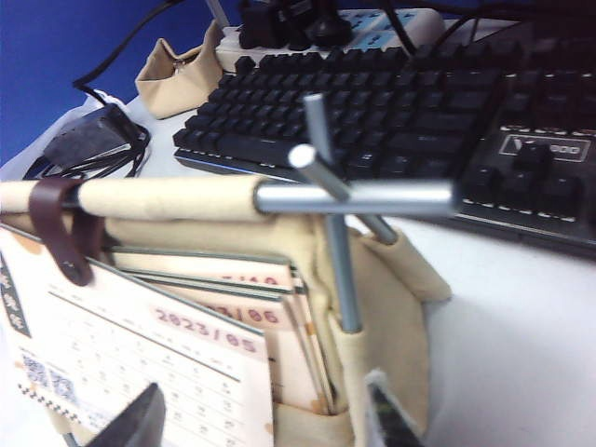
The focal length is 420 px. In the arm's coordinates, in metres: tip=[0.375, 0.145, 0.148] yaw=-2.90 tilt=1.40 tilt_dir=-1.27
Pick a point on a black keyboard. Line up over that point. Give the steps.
Black keyboard: pixel (391, 103)
Where the gripper would land: below the picture
Gap right in the picture ≈ 0.047 m
Gap up in the picture ≈ 0.235 m
Picture right, in the arm's axes = (cos(yaw), sin(yaw)) = (cos(-2.90), sin(-2.90)) = (-0.971, -0.239)
Picture up, in the arm's axes = (-sin(yaw), cos(yaw)) = (0.239, -0.971)
Move = gap right × picture right + gap up × picture up = 0.047 × (-0.971, -0.239) + 0.235 × (0.239, -0.971) = (0.011, -0.239) m
Target = tip + move = (0.375, 0.145) + (0.011, -0.239) = (0.386, -0.094) m
Length of the move = √(0.011² + (-0.239)²) = 0.239 m
Lined up before the move (within 0.02 m)? 0.239 ≥ 0.02, so no
